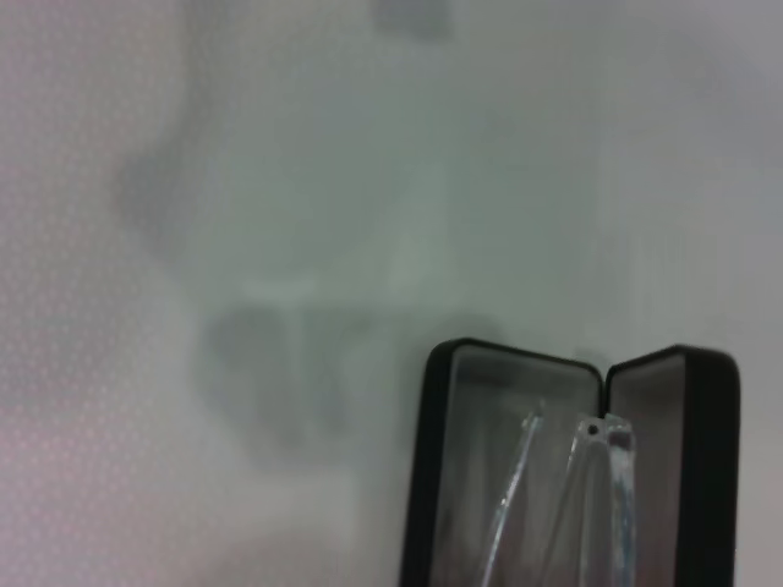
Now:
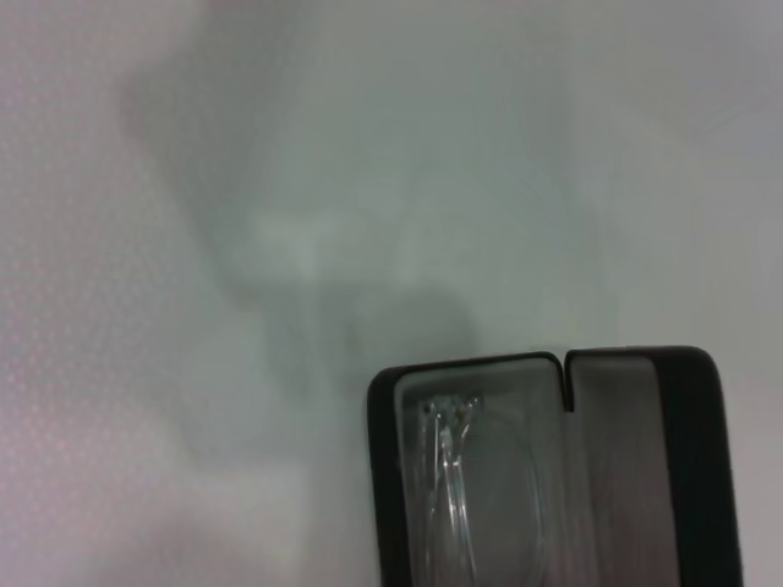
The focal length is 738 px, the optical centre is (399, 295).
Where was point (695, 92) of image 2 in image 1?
[639, 106]
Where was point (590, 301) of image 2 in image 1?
[523, 315]
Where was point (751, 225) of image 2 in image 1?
[704, 236]
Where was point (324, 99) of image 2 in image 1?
[236, 128]
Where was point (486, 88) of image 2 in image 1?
[408, 112]
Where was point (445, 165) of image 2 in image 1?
[366, 187]
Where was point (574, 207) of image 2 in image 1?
[505, 223]
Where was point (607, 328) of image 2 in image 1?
[543, 341]
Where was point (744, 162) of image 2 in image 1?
[695, 173]
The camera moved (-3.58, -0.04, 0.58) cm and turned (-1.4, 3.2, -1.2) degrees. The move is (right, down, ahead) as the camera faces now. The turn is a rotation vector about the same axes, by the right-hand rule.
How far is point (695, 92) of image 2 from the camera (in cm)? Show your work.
In image 1: (639, 106)
Lens distortion: small
Without the rotation = (639, 106) rotated by (1.4, -3.2, 1.2) degrees = (600, 95)
Shift in x = 600 - 695 = -95 px
Pixels from centre = 600 - 399 = 201 px
Depth = (focal length * move right - pixels from centre * move ahead) / shift = (738 * (-3.58) - 201 * 0.58) / (-95) = (-2642.04 - 116.58) / (-95) = -2758.62 / (-95) = 29.0 cm
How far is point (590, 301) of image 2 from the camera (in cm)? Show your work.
In image 1: (523, 315)
Lens distortion: small
Without the rotation = (523, 315) rotated by (1.4, -3.2, 1.2) degrees = (481, 299)
Shift in x = 481 - 590 = -109 px
Pixels from centre = 481 - 399 = 82 px
Depth = (focal length * move right - pixels from centre * move ahead) / shift = (738 * (-3.58) - 82 * 0.58) / (-109) = (-2642.04 - 47.56) / (-109) = -2689.6 / (-109) = 24.7 cm
